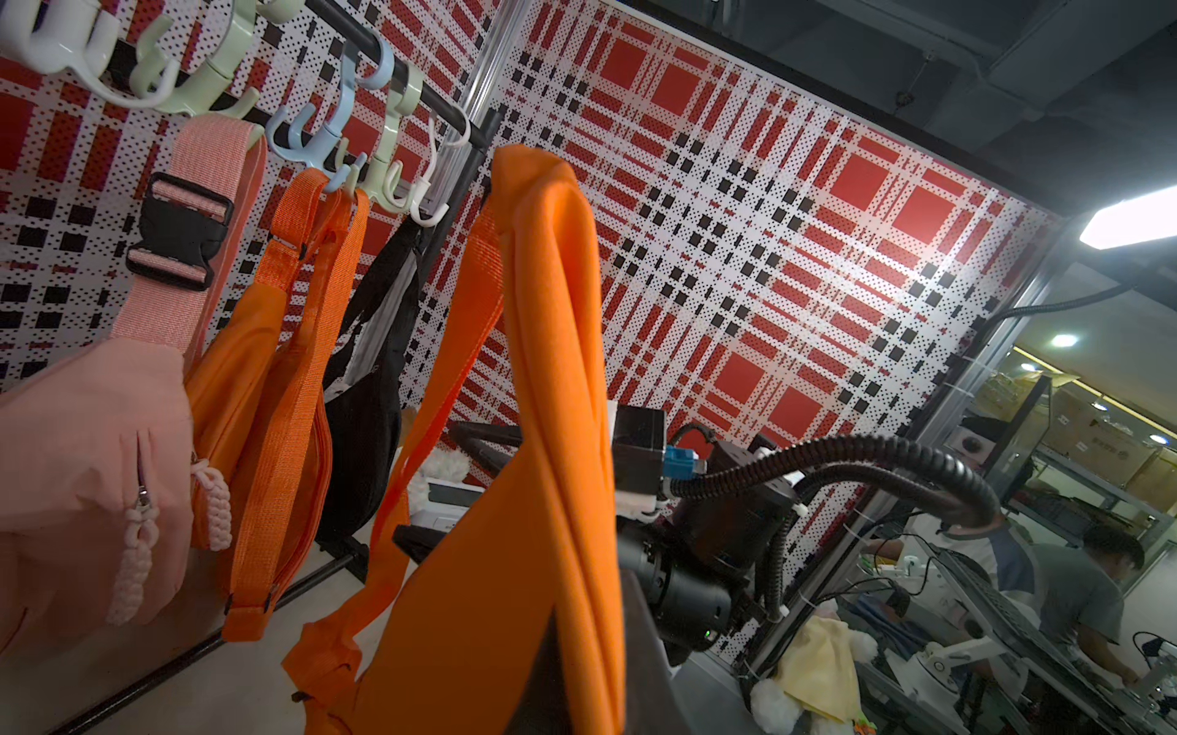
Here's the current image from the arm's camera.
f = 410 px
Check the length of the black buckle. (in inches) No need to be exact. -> 3 inches
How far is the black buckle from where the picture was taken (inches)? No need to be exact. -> 11 inches
